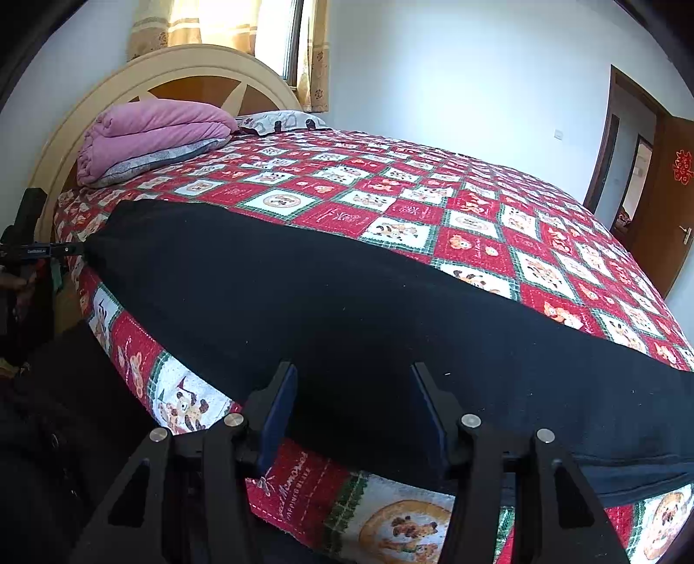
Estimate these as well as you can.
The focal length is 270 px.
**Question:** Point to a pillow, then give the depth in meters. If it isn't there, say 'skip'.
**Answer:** (282, 119), 1.08 m

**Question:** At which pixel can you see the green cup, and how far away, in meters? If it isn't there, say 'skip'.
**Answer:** skip

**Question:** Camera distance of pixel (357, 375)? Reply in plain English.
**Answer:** Around 0.15 m.

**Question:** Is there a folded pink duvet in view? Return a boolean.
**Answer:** True

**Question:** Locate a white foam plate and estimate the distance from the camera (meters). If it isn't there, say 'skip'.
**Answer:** skip

